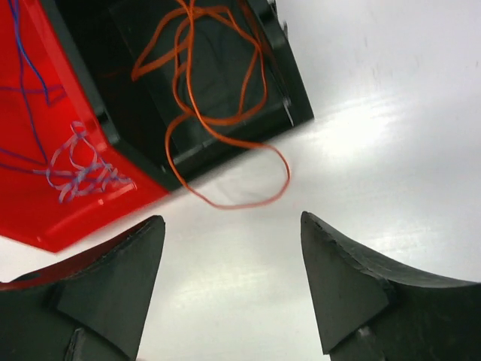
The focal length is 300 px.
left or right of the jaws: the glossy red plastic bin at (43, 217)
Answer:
left
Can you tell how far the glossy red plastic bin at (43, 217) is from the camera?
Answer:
24.3 centimetres
